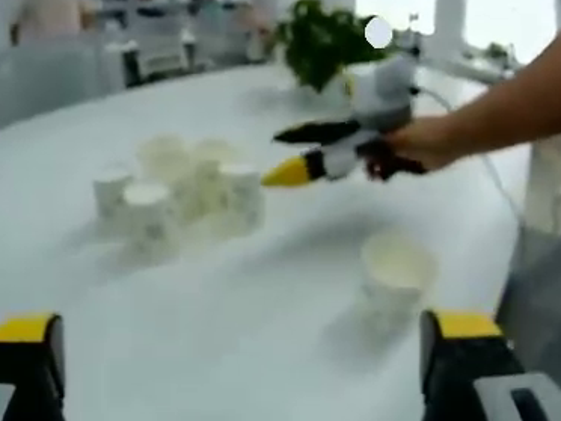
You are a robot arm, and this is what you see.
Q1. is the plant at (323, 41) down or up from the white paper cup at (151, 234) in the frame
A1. up

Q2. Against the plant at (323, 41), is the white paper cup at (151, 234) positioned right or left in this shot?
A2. left

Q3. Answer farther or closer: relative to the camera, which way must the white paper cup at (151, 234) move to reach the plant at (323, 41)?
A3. farther

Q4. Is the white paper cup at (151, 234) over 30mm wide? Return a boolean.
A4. true

